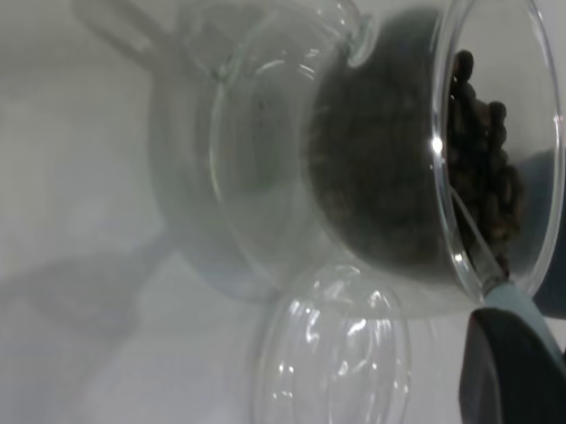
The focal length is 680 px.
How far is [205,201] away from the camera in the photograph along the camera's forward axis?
207mm

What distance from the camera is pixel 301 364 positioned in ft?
0.79

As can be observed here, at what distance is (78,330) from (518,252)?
12.4 cm

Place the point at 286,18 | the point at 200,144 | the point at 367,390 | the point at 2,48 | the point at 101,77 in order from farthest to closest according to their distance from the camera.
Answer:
the point at 367,390, the point at 286,18, the point at 200,144, the point at 101,77, the point at 2,48

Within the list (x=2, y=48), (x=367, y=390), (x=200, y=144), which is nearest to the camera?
(x=2, y=48)

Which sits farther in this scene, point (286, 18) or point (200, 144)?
point (286, 18)

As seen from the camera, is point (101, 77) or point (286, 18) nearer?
point (101, 77)

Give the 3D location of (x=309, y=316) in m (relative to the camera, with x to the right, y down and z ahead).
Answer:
(0.009, 0.037, 0.245)

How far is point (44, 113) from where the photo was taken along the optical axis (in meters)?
0.17

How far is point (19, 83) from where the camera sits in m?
0.16

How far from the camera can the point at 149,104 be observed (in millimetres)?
191

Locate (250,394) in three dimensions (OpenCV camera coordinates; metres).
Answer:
(-0.011, 0.059, 0.222)

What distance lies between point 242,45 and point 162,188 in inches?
2.27

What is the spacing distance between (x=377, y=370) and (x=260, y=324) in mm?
77

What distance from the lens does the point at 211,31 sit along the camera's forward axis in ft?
0.69

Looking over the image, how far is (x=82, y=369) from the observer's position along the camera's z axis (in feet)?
0.57

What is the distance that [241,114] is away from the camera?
0.22m

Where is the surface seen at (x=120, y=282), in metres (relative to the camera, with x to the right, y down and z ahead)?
(-0.043, 0.019, 0.183)

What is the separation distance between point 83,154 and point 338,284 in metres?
0.12

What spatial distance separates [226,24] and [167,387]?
0.367 ft

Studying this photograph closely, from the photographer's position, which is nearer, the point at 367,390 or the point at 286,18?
the point at 286,18

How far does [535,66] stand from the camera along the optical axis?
0.719 feet

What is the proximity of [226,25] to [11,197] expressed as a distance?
0.09 meters
